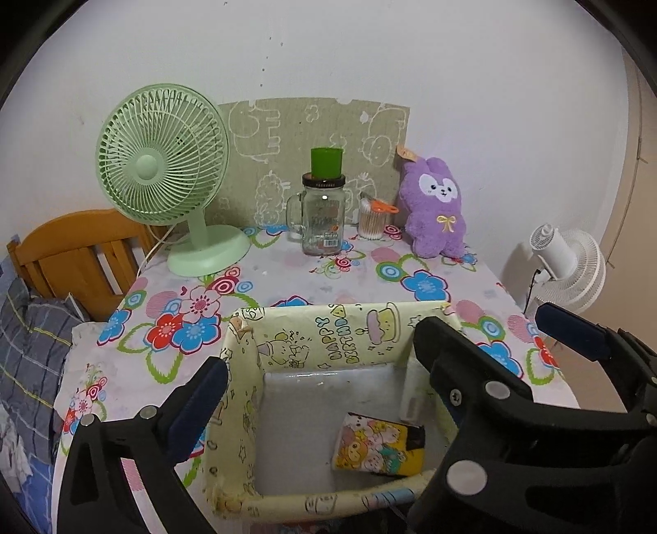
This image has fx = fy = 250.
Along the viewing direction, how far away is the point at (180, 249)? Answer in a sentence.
It's 428 mm away.
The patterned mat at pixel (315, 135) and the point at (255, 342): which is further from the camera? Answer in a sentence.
The patterned mat at pixel (315, 135) is further away.
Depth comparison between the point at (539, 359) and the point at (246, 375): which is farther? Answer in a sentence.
The point at (539, 359) is the farther one.
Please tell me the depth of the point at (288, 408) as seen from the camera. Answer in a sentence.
I'd say 224 mm.
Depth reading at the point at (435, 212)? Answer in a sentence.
I'd say 436 mm.
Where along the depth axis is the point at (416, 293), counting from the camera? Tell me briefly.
Approximately 380 mm.
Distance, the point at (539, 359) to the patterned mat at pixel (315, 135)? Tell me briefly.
About 562 mm, straight-line.
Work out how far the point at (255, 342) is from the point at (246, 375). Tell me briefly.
About 32 mm, straight-line.
